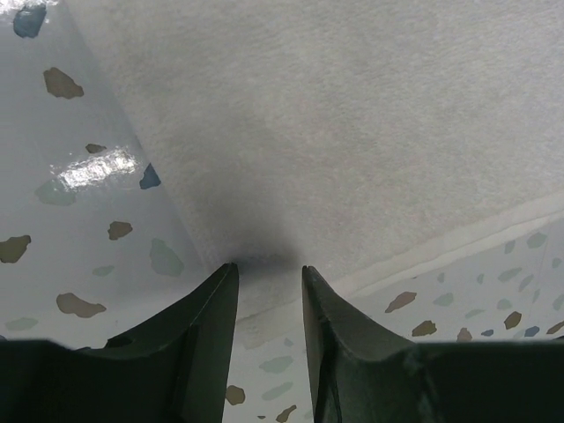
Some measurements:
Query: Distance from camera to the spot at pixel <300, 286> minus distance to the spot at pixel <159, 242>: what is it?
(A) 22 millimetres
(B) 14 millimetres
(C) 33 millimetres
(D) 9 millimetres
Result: C
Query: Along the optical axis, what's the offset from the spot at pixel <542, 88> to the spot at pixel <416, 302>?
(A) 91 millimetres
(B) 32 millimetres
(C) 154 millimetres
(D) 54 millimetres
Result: D
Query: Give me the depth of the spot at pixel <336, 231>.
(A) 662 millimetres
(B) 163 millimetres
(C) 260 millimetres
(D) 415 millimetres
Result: B
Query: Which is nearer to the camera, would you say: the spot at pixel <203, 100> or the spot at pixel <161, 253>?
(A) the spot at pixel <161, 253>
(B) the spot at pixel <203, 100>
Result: B
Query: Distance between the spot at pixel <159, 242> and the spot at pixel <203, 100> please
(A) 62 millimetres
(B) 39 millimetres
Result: A
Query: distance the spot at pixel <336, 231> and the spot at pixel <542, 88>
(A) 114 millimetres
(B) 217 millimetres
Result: A
